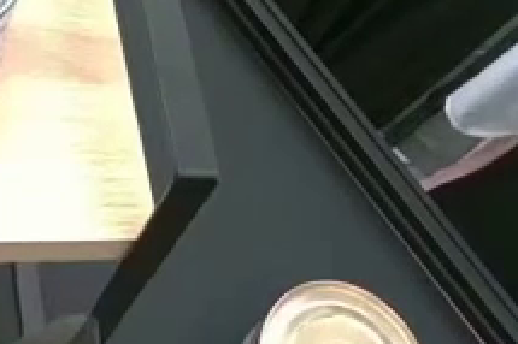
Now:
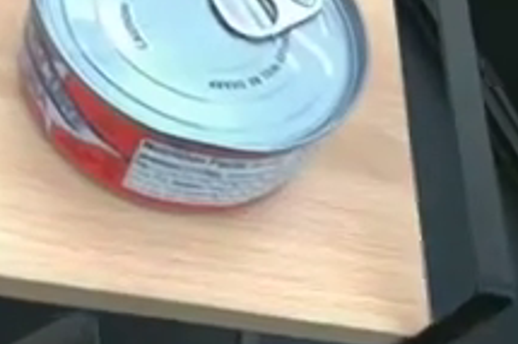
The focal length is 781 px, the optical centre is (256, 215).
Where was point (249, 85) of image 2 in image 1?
out of view
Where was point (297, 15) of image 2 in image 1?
out of view
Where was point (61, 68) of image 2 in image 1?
out of view
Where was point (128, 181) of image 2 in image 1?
out of view
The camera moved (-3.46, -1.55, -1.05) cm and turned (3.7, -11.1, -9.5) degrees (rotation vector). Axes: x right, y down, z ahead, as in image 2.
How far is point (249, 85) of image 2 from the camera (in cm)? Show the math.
Match in image 1: out of view, so can't triangulate
Estimated depth ≈ 18.7 cm
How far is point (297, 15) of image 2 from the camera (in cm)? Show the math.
Match in image 1: out of view, so can't triangulate
Estimated depth ≈ 20.3 cm
